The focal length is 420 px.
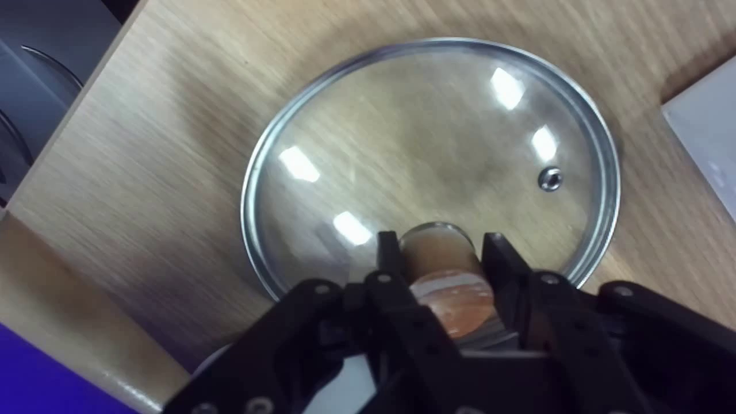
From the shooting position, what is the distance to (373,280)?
0.12m

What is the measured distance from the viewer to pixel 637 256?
0.23 meters

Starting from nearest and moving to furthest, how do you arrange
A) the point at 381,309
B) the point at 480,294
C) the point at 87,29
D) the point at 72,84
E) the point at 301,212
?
the point at 381,309 → the point at 480,294 → the point at 301,212 → the point at 72,84 → the point at 87,29

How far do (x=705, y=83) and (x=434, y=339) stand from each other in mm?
161

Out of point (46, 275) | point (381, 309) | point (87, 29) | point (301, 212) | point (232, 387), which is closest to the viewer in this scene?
point (232, 387)

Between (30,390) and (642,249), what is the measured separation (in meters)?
0.34

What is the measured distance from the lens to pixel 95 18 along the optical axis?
0.84 metres

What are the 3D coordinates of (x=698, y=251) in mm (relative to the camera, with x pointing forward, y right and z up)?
(228, 178, -23)

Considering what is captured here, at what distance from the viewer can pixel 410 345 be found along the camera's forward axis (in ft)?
0.29

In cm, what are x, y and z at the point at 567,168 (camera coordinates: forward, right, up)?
(20.9, 9.9, 2.0)

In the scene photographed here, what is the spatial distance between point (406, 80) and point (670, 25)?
0.358 feet

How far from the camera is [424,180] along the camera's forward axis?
211mm

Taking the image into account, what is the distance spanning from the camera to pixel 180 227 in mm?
230

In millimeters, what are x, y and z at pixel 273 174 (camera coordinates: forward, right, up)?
(211, -48, 17)

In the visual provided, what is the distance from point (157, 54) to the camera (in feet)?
0.60

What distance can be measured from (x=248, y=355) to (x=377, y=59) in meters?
0.13

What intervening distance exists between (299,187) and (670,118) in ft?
0.56

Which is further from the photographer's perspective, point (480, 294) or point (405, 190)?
point (405, 190)

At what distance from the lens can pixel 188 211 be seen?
22.4 centimetres

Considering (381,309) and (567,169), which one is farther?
(567,169)

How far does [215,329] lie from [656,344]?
0.24 metres

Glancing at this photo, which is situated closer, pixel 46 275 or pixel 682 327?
pixel 682 327

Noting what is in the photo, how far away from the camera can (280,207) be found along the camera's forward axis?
221mm
